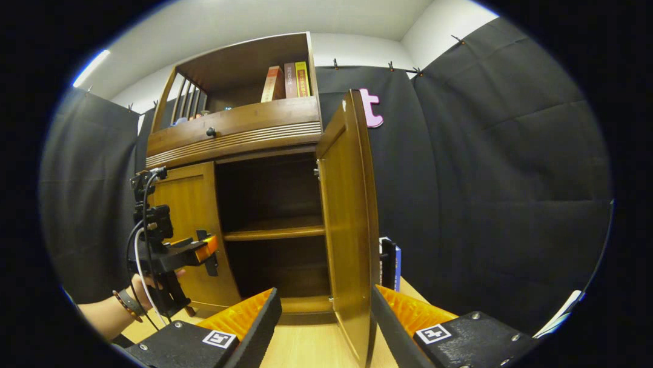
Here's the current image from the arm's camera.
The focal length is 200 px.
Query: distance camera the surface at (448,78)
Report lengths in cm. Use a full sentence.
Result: In this image, the depth of the surface at (448,78) is roughly 84 centimetres.
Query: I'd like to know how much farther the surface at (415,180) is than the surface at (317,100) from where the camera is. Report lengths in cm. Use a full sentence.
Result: In this image, the surface at (415,180) is behind the surface at (317,100) by roughly 53 centimetres.
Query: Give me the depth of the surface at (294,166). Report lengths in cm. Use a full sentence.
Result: The range from the camera to the surface at (294,166) is 88 centimetres.
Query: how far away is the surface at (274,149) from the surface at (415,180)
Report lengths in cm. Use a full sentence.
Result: From the surface at (415,180) to the surface at (274,149) it is 84 centimetres.
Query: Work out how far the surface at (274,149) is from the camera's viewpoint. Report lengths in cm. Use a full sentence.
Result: In camera coordinates, the surface at (274,149) has a depth of 47 centimetres.
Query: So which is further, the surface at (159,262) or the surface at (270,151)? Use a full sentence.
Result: As for the surface at (159,262) and the surface at (270,151), the farther away is the surface at (270,151).
